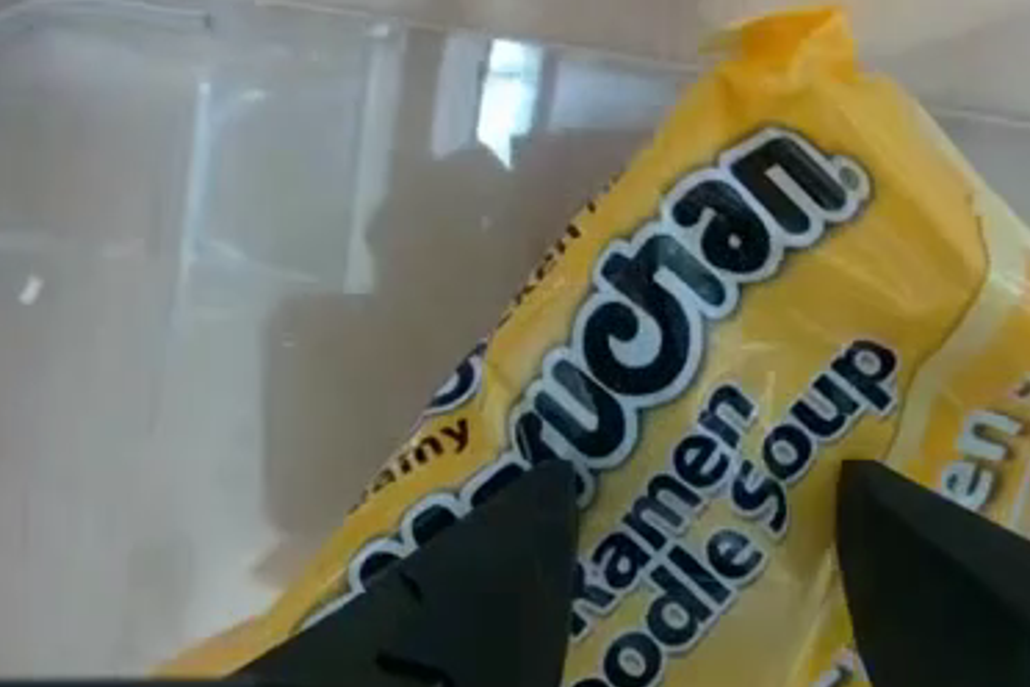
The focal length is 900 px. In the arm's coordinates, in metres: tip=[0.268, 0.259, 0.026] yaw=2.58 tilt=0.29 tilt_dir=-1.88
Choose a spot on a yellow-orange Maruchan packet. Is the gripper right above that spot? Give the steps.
Yellow-orange Maruchan packet: pixel (796, 311)
Where the gripper would land: (699, 504)
Gap right in the picture ≈ 0.010 m
Gap up in the picture ≈ 0.024 m
Picture right, in the arm's axes = (cos(yaw), sin(yaw)) = (cos(2.58), sin(2.58)) = (-0.846, 0.533)
Picture up, in the arm's axes = (-sin(yaw), cos(yaw)) = (-0.533, -0.846)
Move = gap right × picture right + gap up × picture up = 0.010 × (-0.846, 0.533) + 0.024 × (-0.533, -0.846) = (-0.021, -0.015) m
Goal = tip + move = (0.268, 0.259) + (-0.021, -0.015) = (0.247, 0.244) m
Distance to move = √((-0.021)² + (-0.015)²) = 0.026 m
Lined up (within 0.02 m)? 0.026 ≥ 0.02, so no
